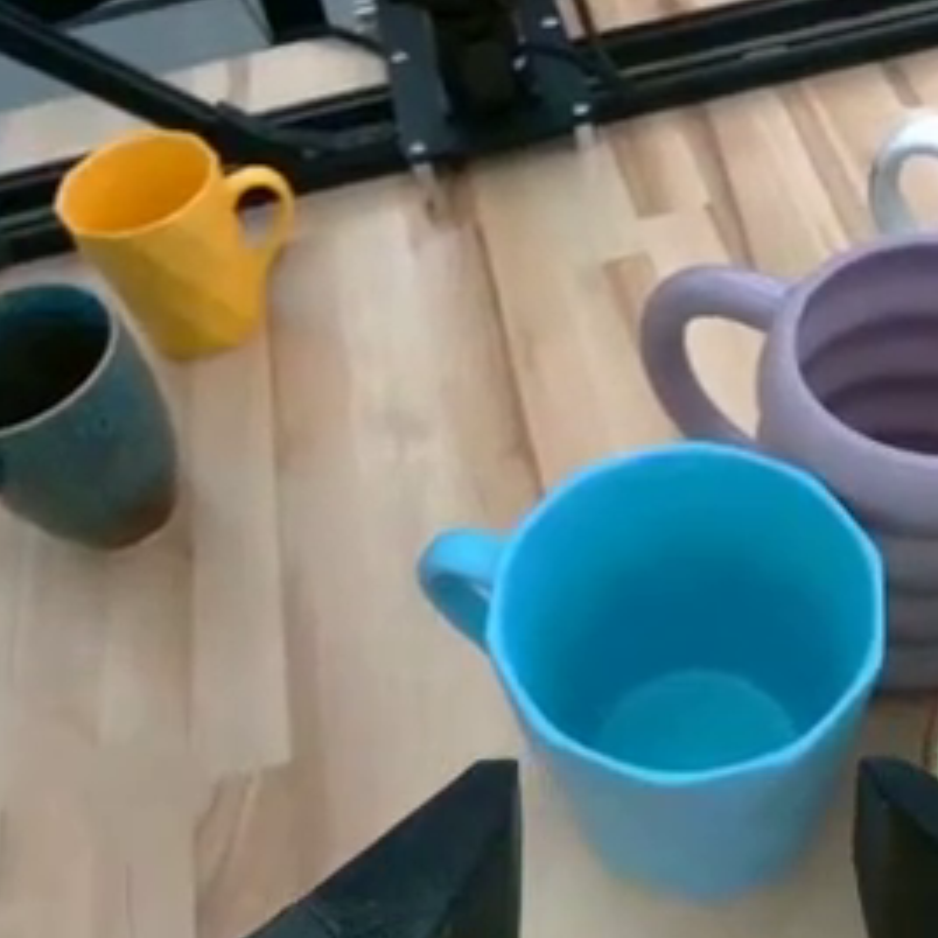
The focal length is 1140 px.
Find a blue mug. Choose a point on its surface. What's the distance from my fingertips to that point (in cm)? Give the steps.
Where the fingertips would meet: at (702, 799), depth ≈ 10.9 cm
Blue mug: at (691, 684), depth ≈ 33.3 cm
Ahead = object depth − fingertip depth = 33.3 − 10.9 = 22.4 cm
Right of the fingertips ≈ 1.9 cm
Down from the fingertips ≈ 0.5 cm
Straight-line distance = √(ahead² + right² + down²) = √(22.4² + 1.9² + 0.5²) = 22.5 cm
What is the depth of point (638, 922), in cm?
31.4
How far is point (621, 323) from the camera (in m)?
0.645
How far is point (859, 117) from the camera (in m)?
0.722
